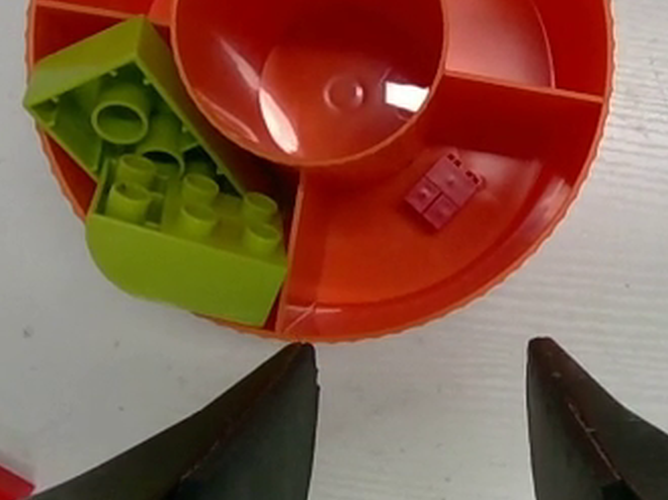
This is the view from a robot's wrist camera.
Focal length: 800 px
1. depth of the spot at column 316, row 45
Estimated at 0.273 meters.
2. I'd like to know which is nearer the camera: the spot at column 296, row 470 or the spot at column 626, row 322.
Closer: the spot at column 296, row 470
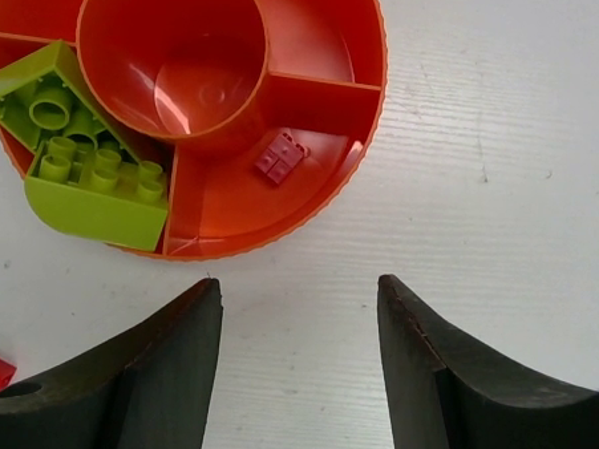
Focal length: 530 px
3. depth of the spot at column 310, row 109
Estimated at 0.228 meters.
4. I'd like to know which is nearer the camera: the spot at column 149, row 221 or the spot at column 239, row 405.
Closer: the spot at column 149, row 221
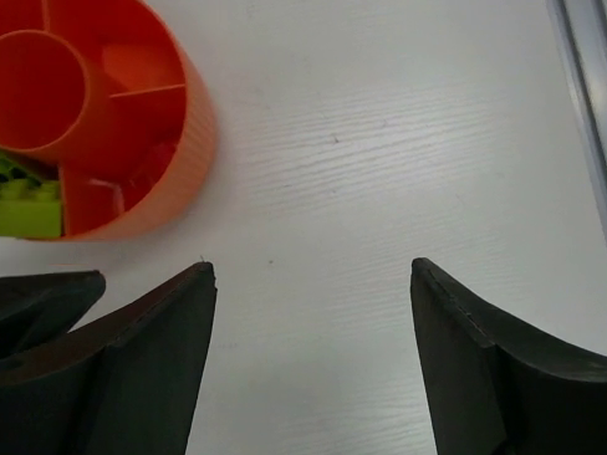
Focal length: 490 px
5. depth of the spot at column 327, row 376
Estimated at 0.347 meters.
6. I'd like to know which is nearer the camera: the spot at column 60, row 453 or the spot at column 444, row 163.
Closer: the spot at column 60, row 453
